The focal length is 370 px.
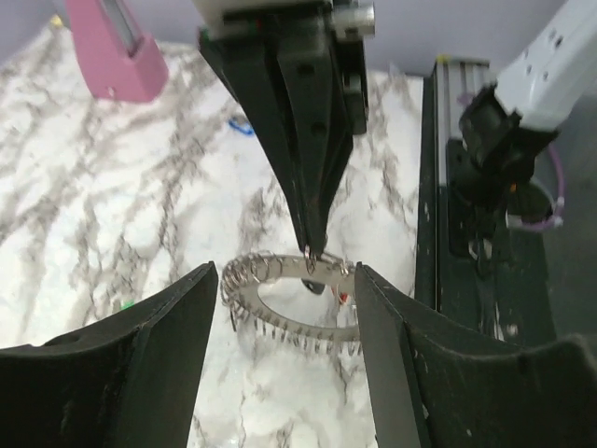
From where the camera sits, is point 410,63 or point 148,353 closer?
point 148,353

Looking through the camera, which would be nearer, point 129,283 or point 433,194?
point 129,283

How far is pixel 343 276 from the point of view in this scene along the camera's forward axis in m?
0.236

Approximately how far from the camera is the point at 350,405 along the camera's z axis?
1.139 ft

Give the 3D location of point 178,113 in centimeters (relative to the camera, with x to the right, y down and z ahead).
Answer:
(-19.0, -17.9, 56.5)

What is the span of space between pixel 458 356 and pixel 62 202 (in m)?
0.532

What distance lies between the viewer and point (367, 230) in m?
0.456

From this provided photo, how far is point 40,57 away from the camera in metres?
0.639

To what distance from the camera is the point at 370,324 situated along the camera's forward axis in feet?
0.380

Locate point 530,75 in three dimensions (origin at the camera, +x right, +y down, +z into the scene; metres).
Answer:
(0.209, -0.140, 0.330)

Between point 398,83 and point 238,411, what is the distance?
550 mm

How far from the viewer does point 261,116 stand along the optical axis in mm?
179

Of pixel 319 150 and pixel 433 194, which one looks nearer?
pixel 319 150

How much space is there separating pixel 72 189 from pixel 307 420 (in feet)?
1.350

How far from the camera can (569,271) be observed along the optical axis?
1.404ft

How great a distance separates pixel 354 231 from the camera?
1.492 ft

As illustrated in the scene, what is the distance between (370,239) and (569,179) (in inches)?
12.05

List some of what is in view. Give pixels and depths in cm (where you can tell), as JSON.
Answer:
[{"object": "red key", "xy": [344, 298]}, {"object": "blue key", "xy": [241, 126], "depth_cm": 54.9}]
